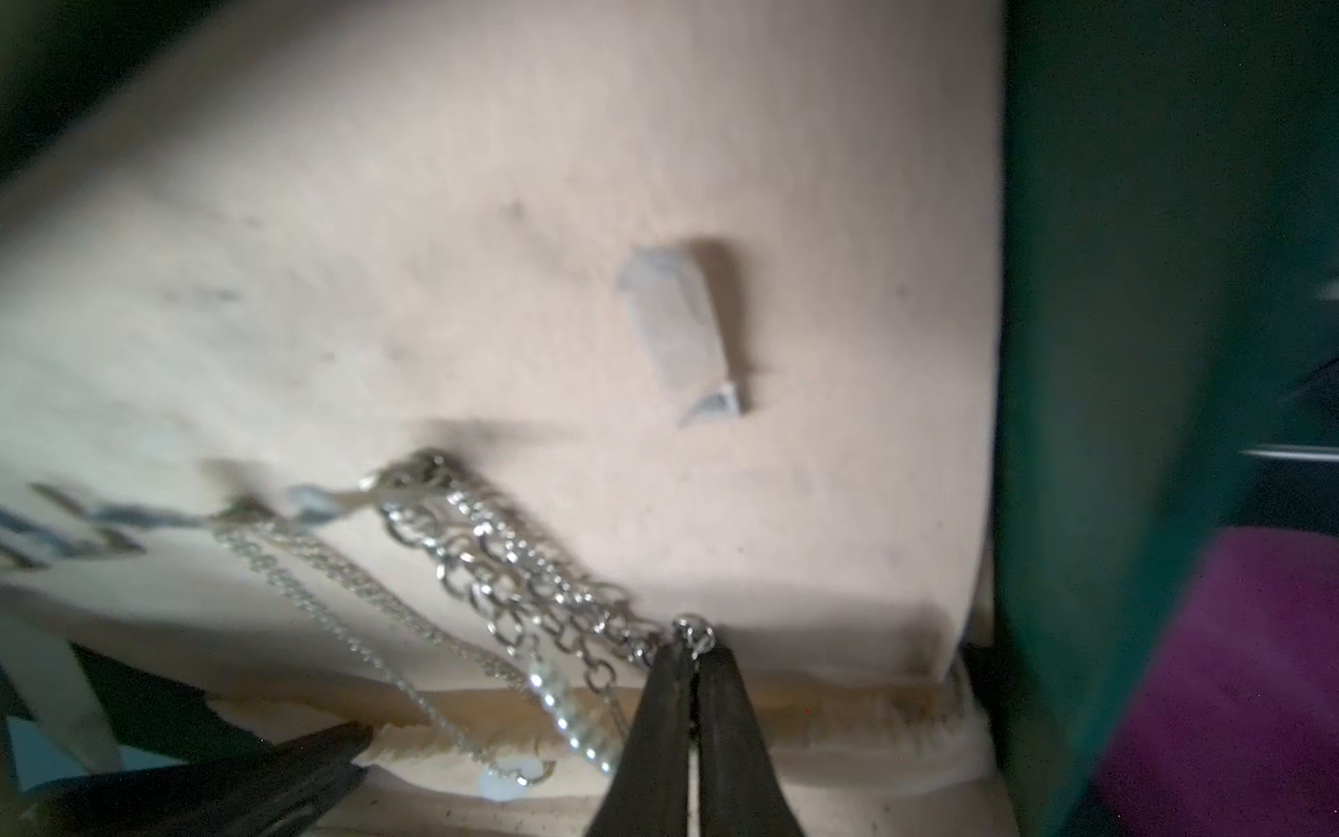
From this vantage point, how far off is the bare metal hook near x=681, y=333? A rough figure will do. Write numbers in words.

fifty-one millimetres

Sanity check: how long is the bare metal hook near x=681, y=333 really? A rough figure will do. Write numbers in words.

twenty-one millimetres

